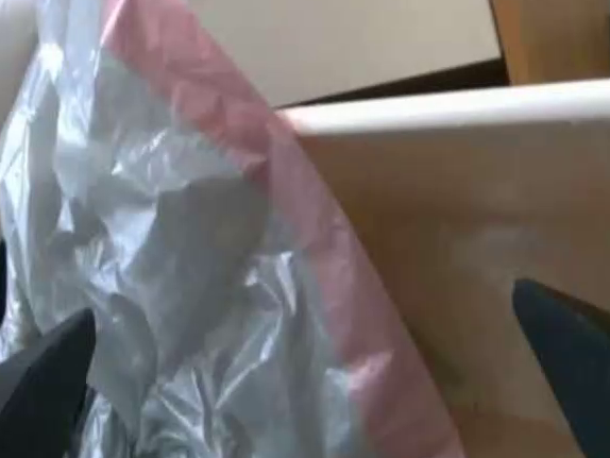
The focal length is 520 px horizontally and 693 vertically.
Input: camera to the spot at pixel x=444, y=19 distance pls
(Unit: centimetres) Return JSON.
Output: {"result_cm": 35.0}
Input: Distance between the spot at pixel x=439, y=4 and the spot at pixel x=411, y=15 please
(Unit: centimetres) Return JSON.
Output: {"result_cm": 1.9}
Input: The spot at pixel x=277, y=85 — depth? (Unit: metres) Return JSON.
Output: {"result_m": 0.439}
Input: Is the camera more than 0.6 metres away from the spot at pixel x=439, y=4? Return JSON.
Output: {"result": false}
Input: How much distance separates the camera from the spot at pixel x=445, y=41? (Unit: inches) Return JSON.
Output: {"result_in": 14.2}
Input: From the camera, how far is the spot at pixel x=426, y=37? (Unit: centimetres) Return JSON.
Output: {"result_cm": 36.2}
